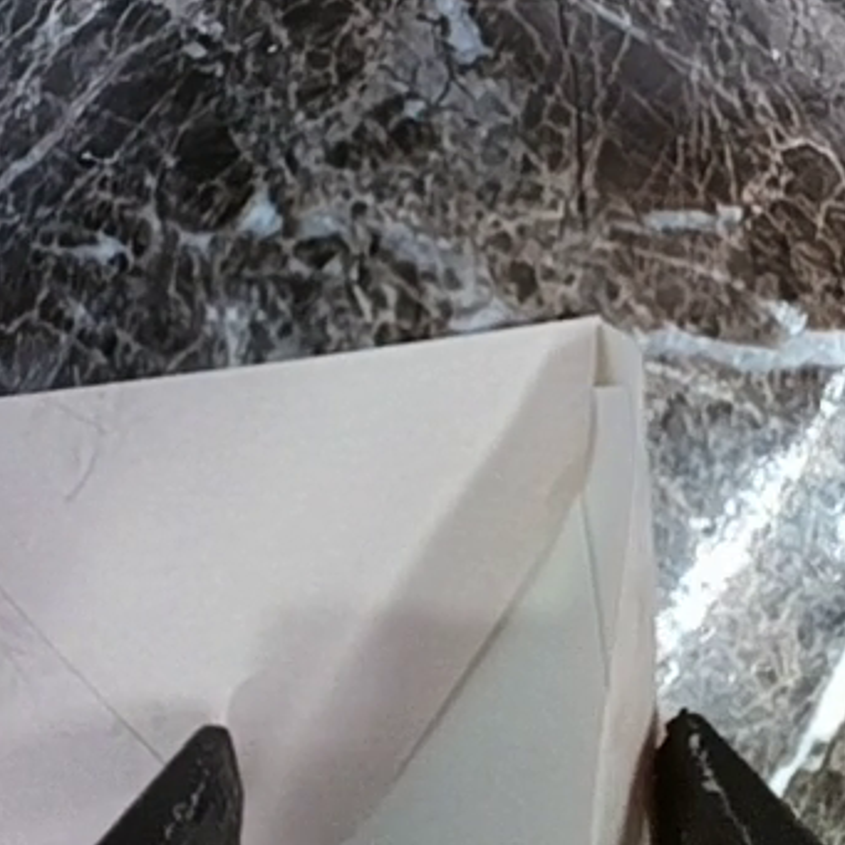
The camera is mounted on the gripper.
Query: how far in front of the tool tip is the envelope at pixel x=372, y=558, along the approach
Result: 1.6 centimetres in the pointing direction.
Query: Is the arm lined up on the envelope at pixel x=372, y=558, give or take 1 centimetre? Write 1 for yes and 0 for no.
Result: 0
